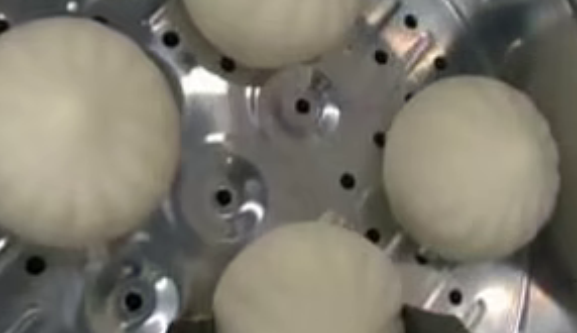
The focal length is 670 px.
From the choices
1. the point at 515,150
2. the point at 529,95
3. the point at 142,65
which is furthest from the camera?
the point at 529,95

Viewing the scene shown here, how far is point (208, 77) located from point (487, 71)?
0.13 meters

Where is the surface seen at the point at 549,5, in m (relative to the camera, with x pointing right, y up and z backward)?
(0.104, 0.064, -0.266)

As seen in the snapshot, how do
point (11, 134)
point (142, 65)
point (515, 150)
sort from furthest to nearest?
point (515, 150)
point (142, 65)
point (11, 134)

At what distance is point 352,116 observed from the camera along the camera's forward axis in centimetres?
28.5

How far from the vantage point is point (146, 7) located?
0.27m

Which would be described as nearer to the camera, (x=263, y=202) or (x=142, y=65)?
(x=142, y=65)

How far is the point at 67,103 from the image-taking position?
202 millimetres

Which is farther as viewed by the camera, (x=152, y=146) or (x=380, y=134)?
(x=380, y=134)

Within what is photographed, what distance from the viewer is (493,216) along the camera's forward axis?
25.0cm

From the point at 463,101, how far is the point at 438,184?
0.04 m

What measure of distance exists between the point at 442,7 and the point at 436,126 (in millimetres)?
75

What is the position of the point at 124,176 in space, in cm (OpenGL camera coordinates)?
(-5.2, -0.3, -21.2)

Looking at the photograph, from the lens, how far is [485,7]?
292mm

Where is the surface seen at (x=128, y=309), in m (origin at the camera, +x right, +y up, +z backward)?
(-0.058, -0.052, -0.239)

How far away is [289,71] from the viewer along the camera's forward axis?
28.1 centimetres

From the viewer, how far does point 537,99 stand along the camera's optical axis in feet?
0.92

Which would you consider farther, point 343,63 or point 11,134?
point 343,63

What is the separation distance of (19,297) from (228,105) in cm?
10.6

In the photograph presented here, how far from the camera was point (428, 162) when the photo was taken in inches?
10.03

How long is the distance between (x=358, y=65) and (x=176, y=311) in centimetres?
13.0

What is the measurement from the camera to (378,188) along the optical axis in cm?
28.1

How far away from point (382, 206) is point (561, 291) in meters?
0.08
